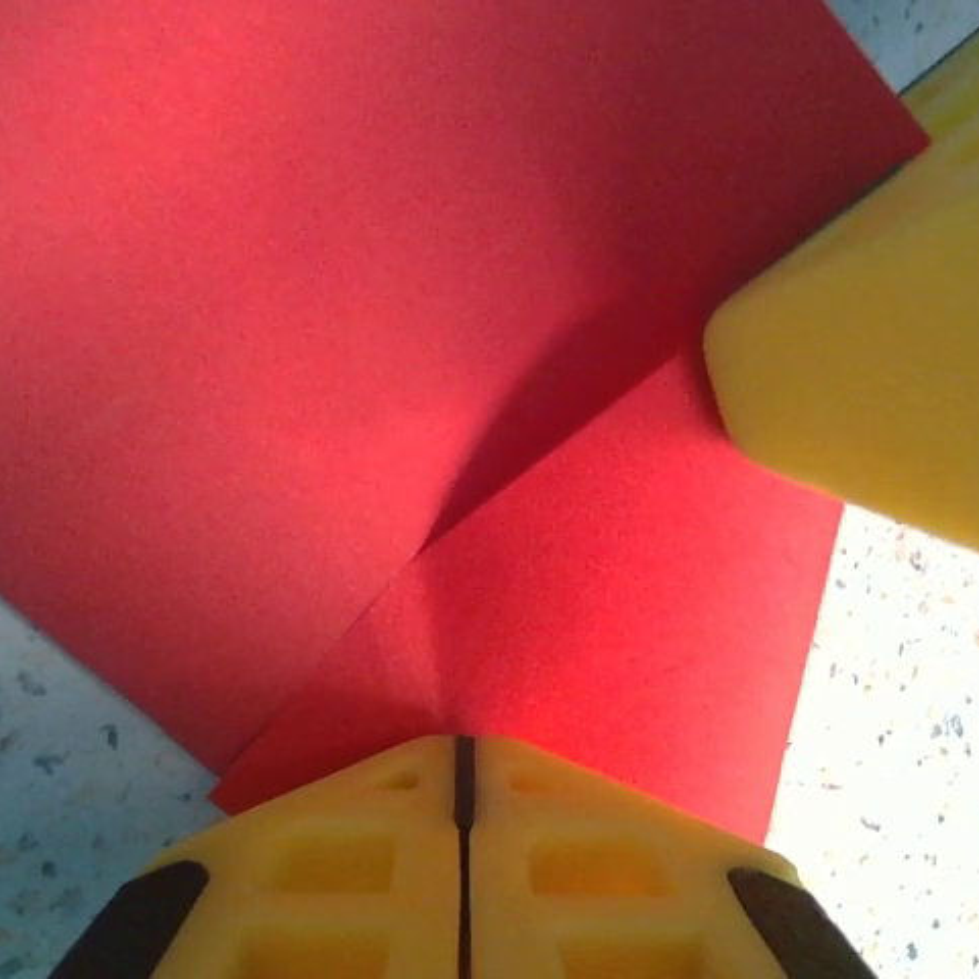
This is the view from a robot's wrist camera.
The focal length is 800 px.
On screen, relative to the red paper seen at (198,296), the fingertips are lower.
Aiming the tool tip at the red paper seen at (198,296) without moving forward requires 2.6cm left and 5.4cm up.
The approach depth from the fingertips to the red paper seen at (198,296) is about 0.9cm.
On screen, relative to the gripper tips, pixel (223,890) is lower.
